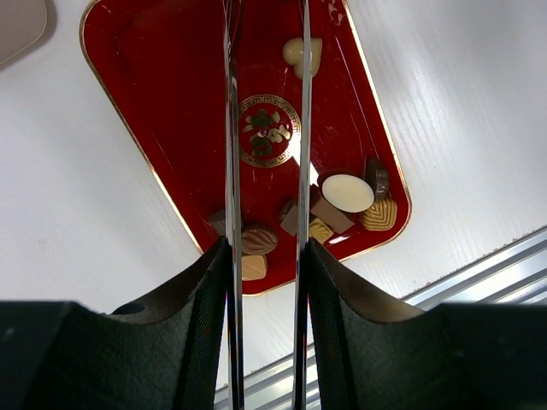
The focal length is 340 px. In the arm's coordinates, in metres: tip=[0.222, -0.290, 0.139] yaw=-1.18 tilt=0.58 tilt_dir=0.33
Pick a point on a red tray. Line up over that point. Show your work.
Red tray: at (153, 128)
Spot straight below the gripper: (262, 183)
Gap right in the picture: about -0.081 m
Gap up in the picture: about 0.043 m
Picture right, in the arm's axes = (cos(yaw), sin(yaw)) = (cos(-1.18), sin(-1.18)) = (0.381, -0.925)
Picture up, in the arm's axes = (-sin(yaw), cos(yaw)) = (0.925, 0.381)
Move = gap right * picture right + gap up * picture up = -0.081 * (0.381, -0.925) + 0.043 * (0.925, 0.381) = (0.009, 0.091) m
Target = tip + move = (0.222, -0.290) + (0.009, 0.091) = (0.231, -0.199) m
Distance to move = sqrt(0.009^2 + 0.091^2) = 0.091 m
Lined up to begin with (within 0.02 m)? 0.091 >= 0.02, so no
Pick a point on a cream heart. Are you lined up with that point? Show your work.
Cream heart: at (301, 52)
Spot straight below the gripper: (262, 183)
Gap right in the picture: about 0.027 m
Gap up in the picture: about 0.095 m
Picture right, in the arm's axes = (cos(yaw), sin(yaw)) = (cos(-1.18), sin(-1.18)) = (0.381, -0.925)
Picture up, in the arm's axes = (-sin(yaw), cos(yaw)) = (0.925, 0.381)
Move = gap right * picture right + gap up * picture up = 0.027 * (0.381, -0.925) + 0.095 * (0.925, 0.381) = (0.098, 0.011) m
Target = tip + move = (0.222, -0.290) + (0.098, 0.011) = (0.320, -0.279) m
Distance to move = sqrt(0.098^2 + 0.011^2) = 0.099 m
Lined up (within 0.02 m)? 0.099 >= 0.02, so no
